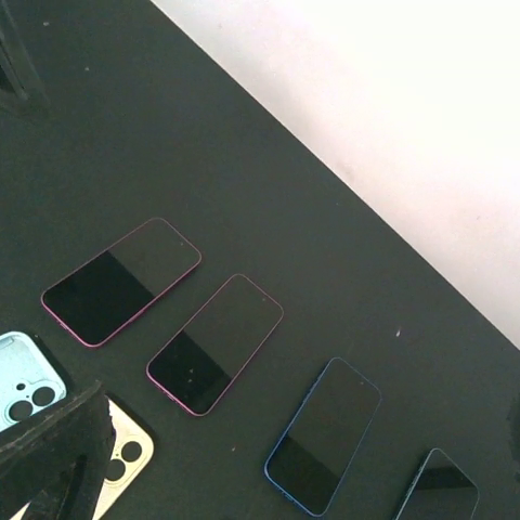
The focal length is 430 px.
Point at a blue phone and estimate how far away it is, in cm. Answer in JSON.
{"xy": [309, 460], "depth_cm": 40.0}
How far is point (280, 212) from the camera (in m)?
0.548
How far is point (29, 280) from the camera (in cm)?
37.9
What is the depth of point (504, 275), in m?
0.562
